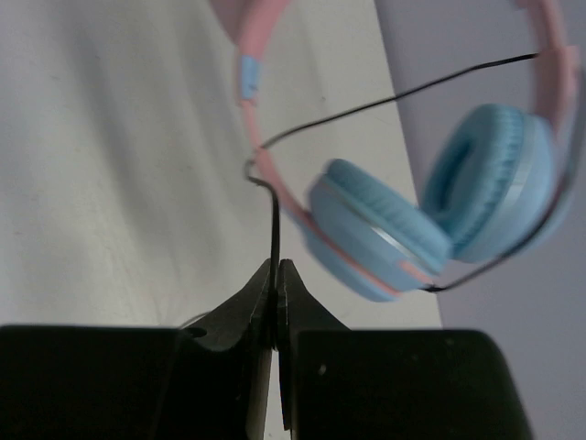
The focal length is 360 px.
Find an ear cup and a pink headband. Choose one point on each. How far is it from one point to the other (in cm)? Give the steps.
Ear cup: at (489, 187), depth ≈ 18.5 cm
Pink headband: at (556, 63), depth ≈ 19.9 cm
Difference across the image ≈ 8.5 cm
Depth difference = 19.9 - 18.5 = 1.4 cm
Distance = √(difference across the image² + depth difference²) = √(8.5² + 1.4²) = 8.6 cm
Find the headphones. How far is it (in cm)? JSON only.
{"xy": [385, 247], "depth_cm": 18.7}
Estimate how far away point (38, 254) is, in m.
0.316
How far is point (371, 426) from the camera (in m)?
0.030
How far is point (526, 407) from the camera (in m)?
0.620
